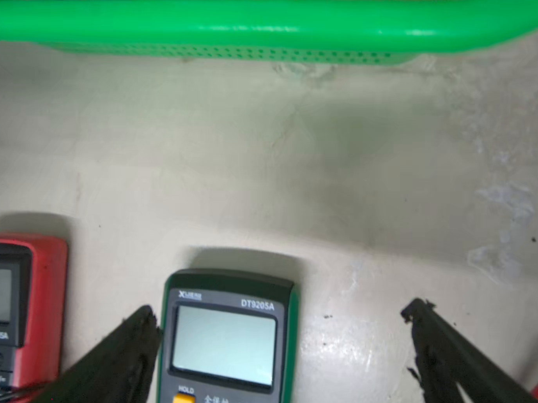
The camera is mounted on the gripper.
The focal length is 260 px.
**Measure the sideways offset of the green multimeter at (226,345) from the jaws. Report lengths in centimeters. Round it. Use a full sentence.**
I need to move sideways to line up with the green multimeter at (226,345), and the move is 3 cm left.

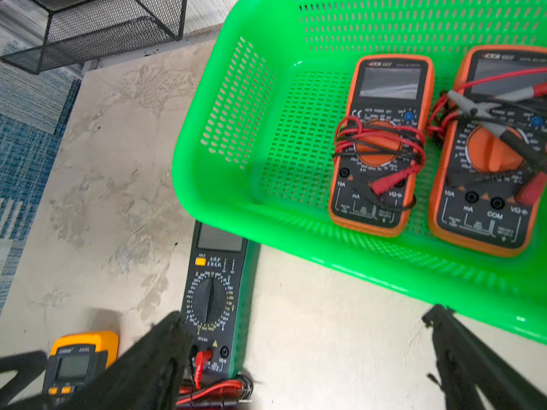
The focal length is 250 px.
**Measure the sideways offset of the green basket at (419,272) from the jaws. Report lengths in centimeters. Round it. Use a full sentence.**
I need to move sideways to line up with the green basket at (419,272), and the move is 7 cm right.

